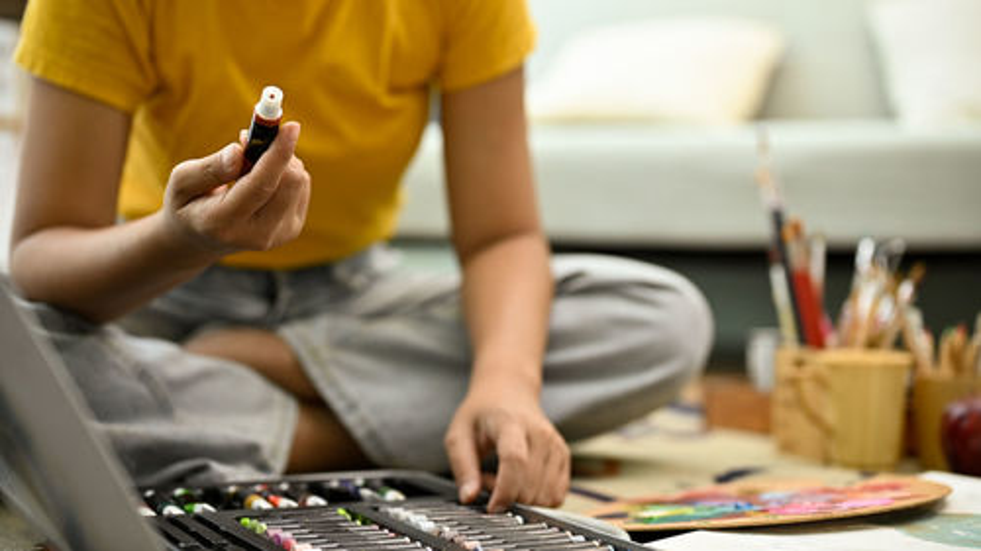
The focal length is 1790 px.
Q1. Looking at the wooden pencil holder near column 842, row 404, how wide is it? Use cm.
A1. about 11.2 centimeters

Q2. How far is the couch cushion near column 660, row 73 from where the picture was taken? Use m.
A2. about 2.873 meters

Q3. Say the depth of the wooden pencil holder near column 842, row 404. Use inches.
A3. about 69.5 inches

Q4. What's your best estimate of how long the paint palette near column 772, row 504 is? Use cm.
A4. about 26.1 centimeters

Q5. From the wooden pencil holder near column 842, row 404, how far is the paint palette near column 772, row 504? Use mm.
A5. about 470 millimeters

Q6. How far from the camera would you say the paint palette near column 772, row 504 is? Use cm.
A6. about 131.8 centimeters

